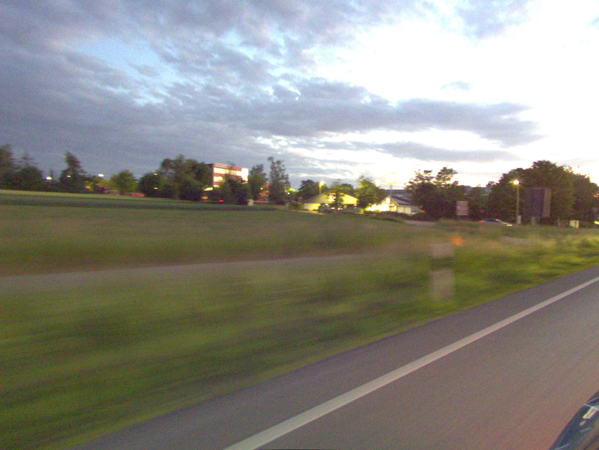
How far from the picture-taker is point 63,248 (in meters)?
9.50

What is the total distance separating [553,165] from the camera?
72.7 m

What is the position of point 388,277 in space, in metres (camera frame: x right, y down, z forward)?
(2.08, 1.18, 8.77)

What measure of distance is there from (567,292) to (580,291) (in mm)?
283

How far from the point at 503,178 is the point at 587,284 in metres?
76.6

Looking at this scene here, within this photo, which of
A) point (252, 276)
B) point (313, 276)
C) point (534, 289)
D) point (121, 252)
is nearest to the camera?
point (252, 276)

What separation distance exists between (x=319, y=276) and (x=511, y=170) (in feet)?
266

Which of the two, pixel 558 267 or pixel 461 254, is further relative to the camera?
pixel 558 267

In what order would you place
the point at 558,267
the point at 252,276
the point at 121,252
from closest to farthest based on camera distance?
1. the point at 252,276
2. the point at 121,252
3. the point at 558,267

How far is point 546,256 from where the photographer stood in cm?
1436

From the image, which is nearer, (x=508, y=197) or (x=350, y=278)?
(x=350, y=278)

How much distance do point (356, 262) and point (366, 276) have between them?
0.51 m

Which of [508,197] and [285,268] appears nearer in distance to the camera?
[285,268]

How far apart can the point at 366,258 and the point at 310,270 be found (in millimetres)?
1775

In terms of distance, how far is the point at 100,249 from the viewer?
9.83 meters

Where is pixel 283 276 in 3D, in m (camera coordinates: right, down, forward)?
(-0.31, 0.97, 7.29)

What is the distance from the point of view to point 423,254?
10006mm

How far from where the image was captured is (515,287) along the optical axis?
851 cm

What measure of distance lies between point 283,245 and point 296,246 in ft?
1.94

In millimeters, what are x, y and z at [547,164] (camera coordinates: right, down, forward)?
(49353, -11504, 74277)

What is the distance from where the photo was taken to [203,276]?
738 centimetres

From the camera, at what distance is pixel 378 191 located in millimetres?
78788

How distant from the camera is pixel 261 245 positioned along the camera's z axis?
43.7 feet
